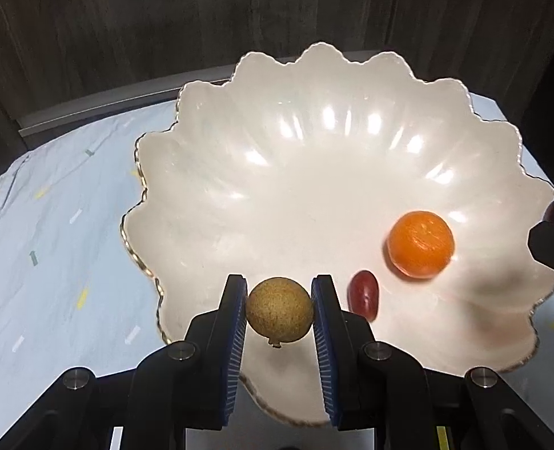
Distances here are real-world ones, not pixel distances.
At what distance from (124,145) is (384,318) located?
0.264 meters

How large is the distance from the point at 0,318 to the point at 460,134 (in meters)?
0.398

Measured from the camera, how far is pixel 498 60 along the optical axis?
53.9 cm

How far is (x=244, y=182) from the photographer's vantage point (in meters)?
0.267

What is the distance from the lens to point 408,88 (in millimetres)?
272

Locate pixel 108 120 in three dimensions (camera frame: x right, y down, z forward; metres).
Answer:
(-0.174, -0.104, 0.320)

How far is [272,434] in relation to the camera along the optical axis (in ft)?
0.595

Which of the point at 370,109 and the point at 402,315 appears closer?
the point at 402,315

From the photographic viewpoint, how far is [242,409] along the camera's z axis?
0.621 feet

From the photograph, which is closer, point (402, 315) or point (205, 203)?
point (402, 315)

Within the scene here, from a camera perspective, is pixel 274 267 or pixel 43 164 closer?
pixel 274 267

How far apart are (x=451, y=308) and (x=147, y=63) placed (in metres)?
0.443

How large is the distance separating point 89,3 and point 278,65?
26.1cm

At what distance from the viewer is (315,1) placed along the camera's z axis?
0.392 m

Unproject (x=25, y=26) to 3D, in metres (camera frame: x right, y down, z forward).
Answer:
(-0.315, -0.237, 0.300)

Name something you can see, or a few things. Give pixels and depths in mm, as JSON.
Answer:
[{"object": "white scalloped bowl", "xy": [282, 150], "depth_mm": 282}, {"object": "round tan longan", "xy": [279, 308], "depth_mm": 108}, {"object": "small red fruit", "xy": [364, 294], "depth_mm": 207}, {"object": "cloth", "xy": [53, 265], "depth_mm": 231}, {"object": "orange mandarin", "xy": [420, 243], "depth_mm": 208}]

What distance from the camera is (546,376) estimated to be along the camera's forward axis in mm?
185

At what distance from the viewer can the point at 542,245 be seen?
124mm
